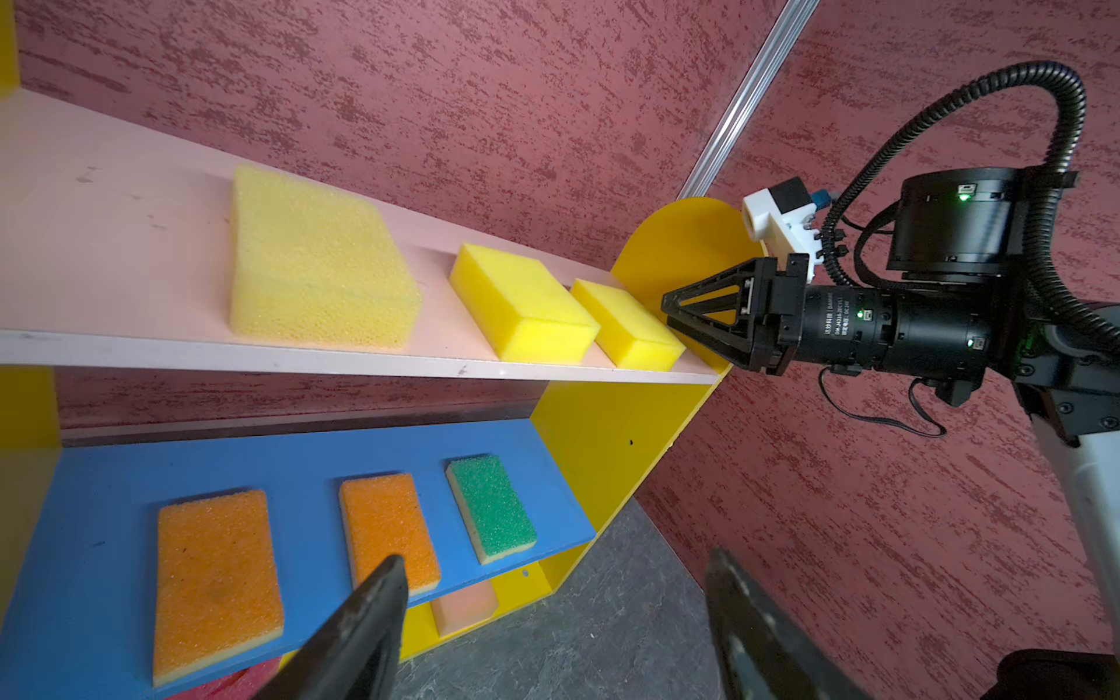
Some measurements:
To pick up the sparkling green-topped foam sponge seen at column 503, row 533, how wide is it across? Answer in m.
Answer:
Approximately 0.067 m.
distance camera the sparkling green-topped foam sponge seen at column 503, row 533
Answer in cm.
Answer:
Around 43.7 cm.
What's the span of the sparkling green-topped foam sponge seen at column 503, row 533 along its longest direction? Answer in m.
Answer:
About 0.118 m.
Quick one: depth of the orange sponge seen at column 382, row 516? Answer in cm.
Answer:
Approximately 38.6 cm.
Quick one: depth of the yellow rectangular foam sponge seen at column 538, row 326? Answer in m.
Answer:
Estimated at 0.231 m.
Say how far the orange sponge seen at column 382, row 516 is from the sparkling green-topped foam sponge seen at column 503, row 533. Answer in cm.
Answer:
Around 12.9 cm, point to point.
